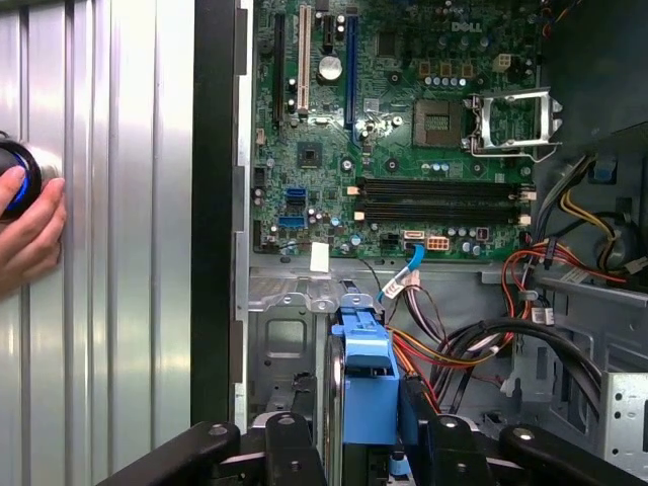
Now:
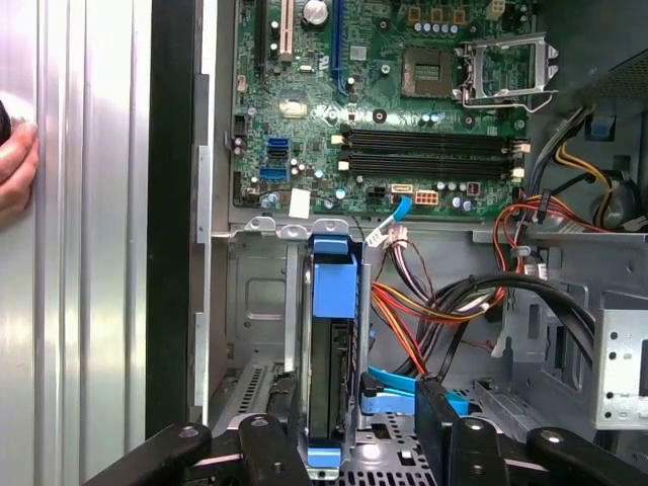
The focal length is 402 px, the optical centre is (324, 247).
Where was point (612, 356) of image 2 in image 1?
[617, 416]
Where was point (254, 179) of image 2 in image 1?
[274, 228]
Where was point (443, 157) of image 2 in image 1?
[453, 204]
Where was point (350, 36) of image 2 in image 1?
[363, 89]
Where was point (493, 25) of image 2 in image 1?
[499, 77]
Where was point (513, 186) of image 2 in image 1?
[520, 230]
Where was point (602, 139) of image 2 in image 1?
[605, 182]
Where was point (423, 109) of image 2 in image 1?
[434, 158]
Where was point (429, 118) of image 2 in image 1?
[440, 167]
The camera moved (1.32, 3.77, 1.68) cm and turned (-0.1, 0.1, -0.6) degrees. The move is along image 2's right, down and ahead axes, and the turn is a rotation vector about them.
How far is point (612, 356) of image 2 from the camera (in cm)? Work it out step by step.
In image 1: (617, 416)
Lens distortion: small
With the camera's turn undone = (617, 416) rotated by (0.1, -0.1, 0.6) degrees = (614, 418)
Parallax in y = 418 - 356 = 62 px
Pixels from centre = 418 - 247 = 171 px
Depth = (focal length × move down - pixels from centre × move ahead) / parallax = (402 × 3.77 - 171 × 1.68) / 62 = (1515.54 - 287.28) / 62 = 1228.26 / 62 = 19.8 cm
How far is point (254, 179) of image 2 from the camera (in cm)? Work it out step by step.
In image 1: (274, 228)
Lens distortion: small
With the camera's turn undone = (274, 228) rotated by (0.1, -0.1, 0.6) degrees = (273, 227)
Parallax in y = 227 - 179 = 48 px
Pixels from centre = 227 - 247 = -20 px
Depth = (focal length × move down - pixels from centre × move ahead) / parallax = (402 × 3.77 - (-20) × 1.68) / 48 = (1515.54 - (-33.6)) / 48 = 1549.14 / 48 = 32.3 cm
